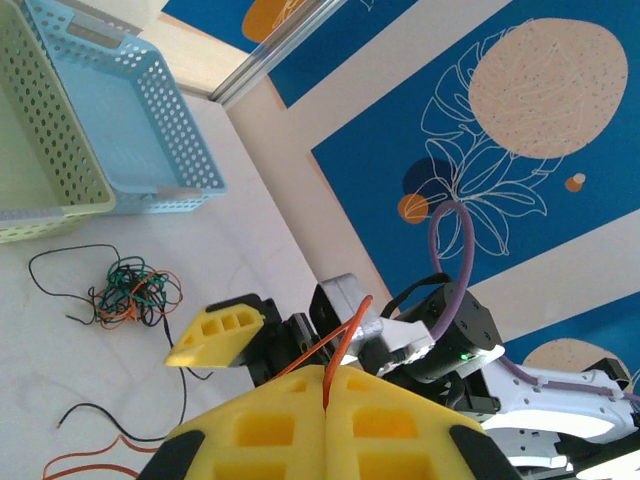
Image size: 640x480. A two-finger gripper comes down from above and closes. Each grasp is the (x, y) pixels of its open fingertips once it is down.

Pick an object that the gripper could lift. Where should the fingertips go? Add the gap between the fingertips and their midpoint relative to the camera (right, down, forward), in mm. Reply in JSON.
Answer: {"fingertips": [[128, 265], [140, 324]], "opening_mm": 78, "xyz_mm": [-227, 67, 478]}

